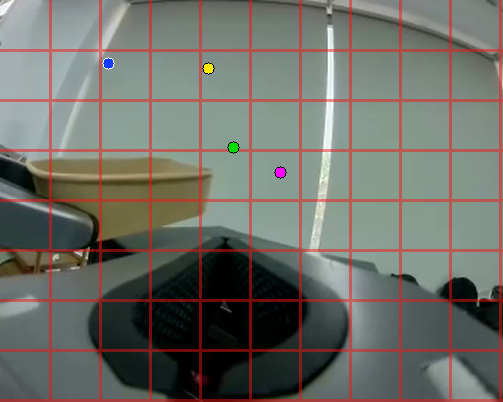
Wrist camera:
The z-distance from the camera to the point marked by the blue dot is 1.132 m.
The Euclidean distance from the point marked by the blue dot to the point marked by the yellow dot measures 0.831 m.
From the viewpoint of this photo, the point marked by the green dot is 1.138 m away.
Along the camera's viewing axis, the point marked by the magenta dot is 1.138 m out.
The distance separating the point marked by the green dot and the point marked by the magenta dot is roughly 0.295 m.
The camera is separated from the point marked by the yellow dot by 1.120 m.
